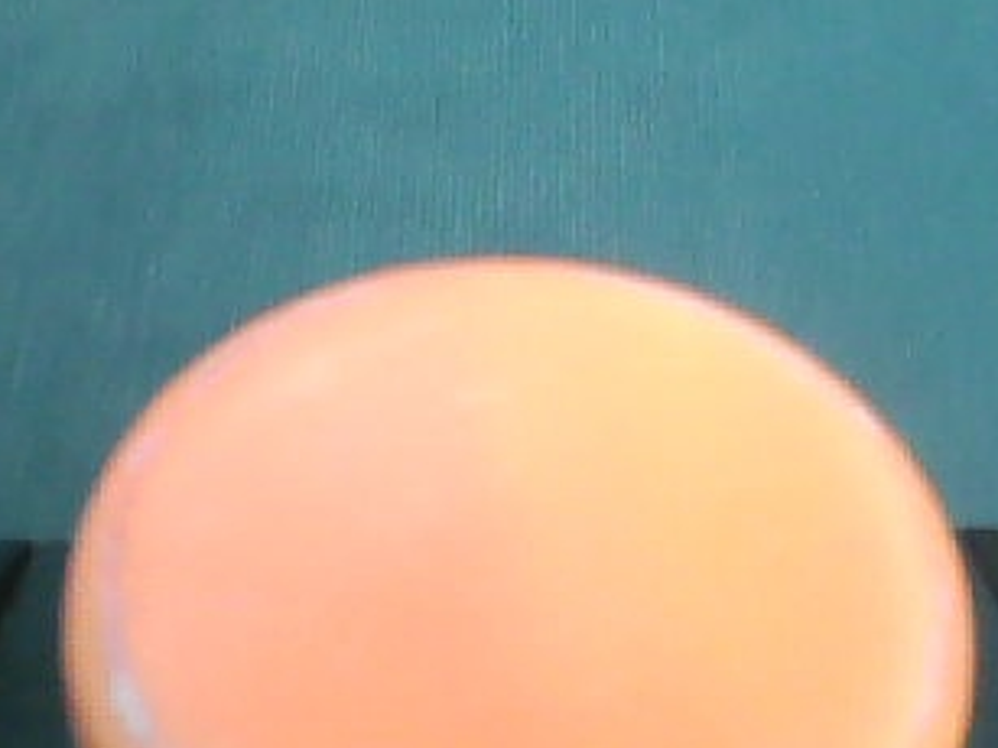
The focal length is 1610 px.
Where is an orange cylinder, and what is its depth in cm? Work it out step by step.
Position in the image: (518, 613)
Edge pixels: (66, 647), (970, 647)
Size in pixels = 970 - 66 = 904 px
Physical size ≈ 4.3 cm
Depth = focal length × physical size / size in pixels = 1610 × 4.3 / 904 = 7.7 cm
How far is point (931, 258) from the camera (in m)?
0.369
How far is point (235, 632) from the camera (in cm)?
7.6
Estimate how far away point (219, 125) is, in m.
0.379
